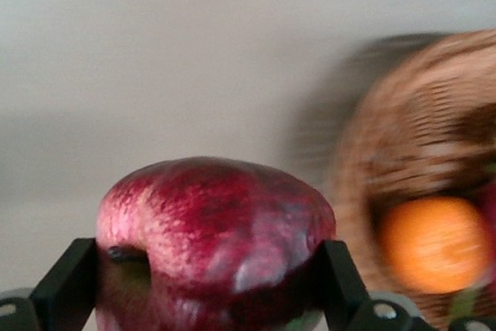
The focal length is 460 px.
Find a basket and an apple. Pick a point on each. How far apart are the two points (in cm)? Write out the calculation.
Basket: pixel (418, 138), depth ≈ 36.6 cm
Apple: pixel (208, 241), depth ≈ 12.3 cm
Gap in the image plane ≈ 15.1 cm
Depth gap = 36.6 - 12.3 = 24.3 cm
Total distance = √(gap in the image plane² + depth gap²) = √(15.1² + 24.3²) = 28.6 cm
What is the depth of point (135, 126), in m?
0.372
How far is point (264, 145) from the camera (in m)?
0.384
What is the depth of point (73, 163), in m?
0.372
